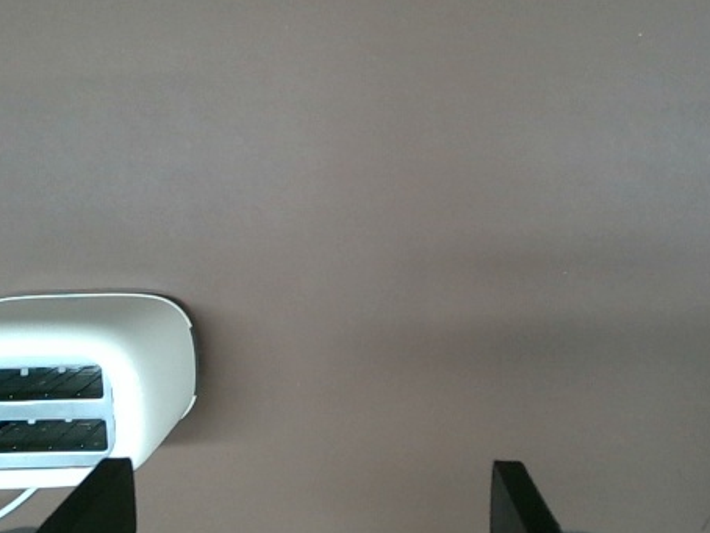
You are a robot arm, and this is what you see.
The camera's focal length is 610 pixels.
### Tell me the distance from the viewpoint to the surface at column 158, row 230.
Around 59.9 cm.

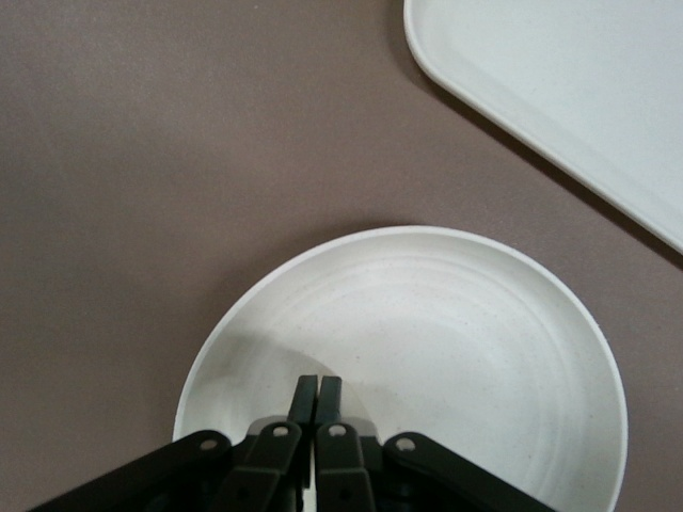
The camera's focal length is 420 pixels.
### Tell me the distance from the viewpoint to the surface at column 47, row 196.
Around 17.9 cm.

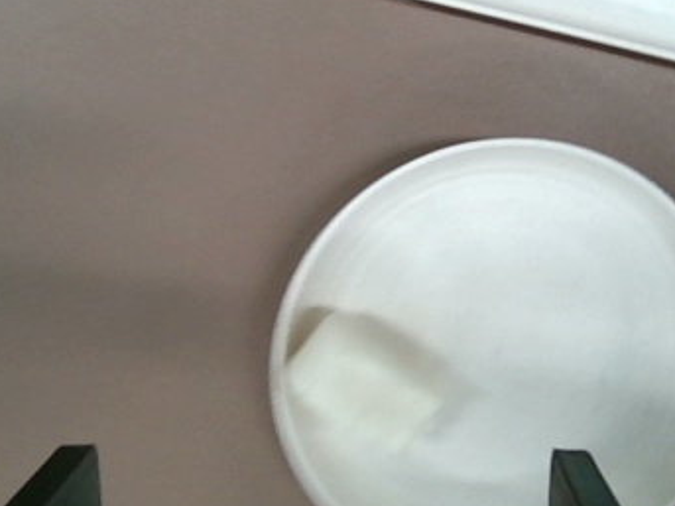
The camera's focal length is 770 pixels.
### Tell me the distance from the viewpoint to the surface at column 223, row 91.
Around 32.4 cm.

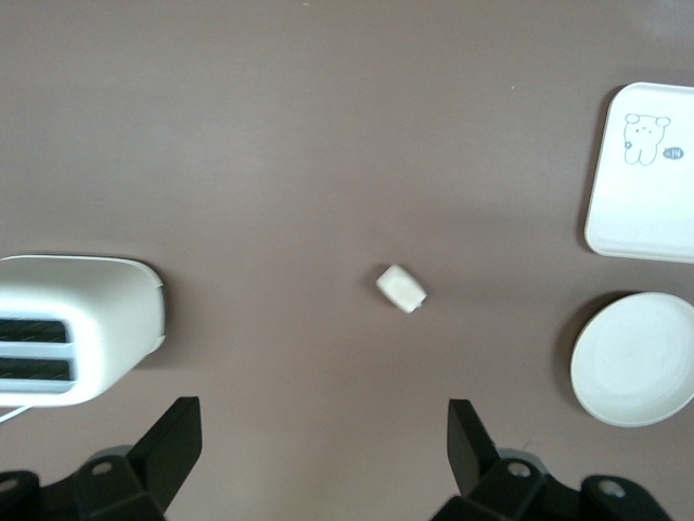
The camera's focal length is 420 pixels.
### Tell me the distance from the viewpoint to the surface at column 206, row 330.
Around 58.1 cm.

